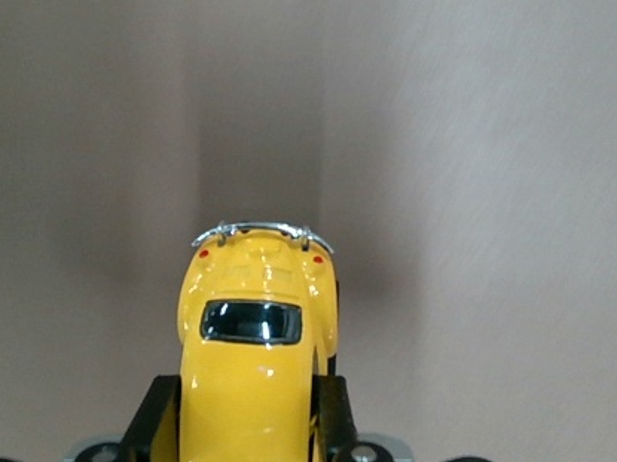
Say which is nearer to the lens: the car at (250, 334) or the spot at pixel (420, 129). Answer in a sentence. Of the car at (250, 334) and the spot at pixel (420, 129), the camera is closer to the car at (250, 334).
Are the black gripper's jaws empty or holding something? They are holding something between them.
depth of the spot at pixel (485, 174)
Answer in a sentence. The spot at pixel (485, 174) is at a depth of 8.1 inches.
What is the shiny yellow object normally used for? It is a toy car, normally used for play or display.
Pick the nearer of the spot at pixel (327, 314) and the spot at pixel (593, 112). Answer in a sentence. Out of the spot at pixel (327, 314) and the spot at pixel (593, 112), closest to the camera is the spot at pixel (327, 314).
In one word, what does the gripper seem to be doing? Grasping
